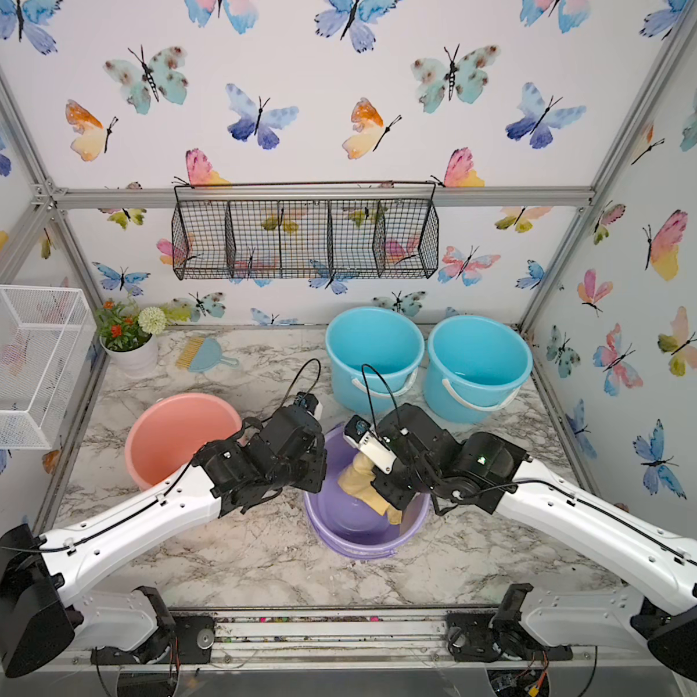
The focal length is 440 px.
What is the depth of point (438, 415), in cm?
105.7
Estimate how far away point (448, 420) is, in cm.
104.1
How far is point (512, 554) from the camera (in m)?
0.847
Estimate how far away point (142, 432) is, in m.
0.812
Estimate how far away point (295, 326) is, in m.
1.275
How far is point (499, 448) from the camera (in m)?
0.514
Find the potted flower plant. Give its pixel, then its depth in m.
(129, 337), 1.021 m
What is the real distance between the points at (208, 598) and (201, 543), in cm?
10.3
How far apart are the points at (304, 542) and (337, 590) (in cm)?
10.5
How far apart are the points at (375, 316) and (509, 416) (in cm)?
40.8
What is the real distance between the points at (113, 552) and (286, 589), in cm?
46.6
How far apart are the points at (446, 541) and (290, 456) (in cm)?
47.7
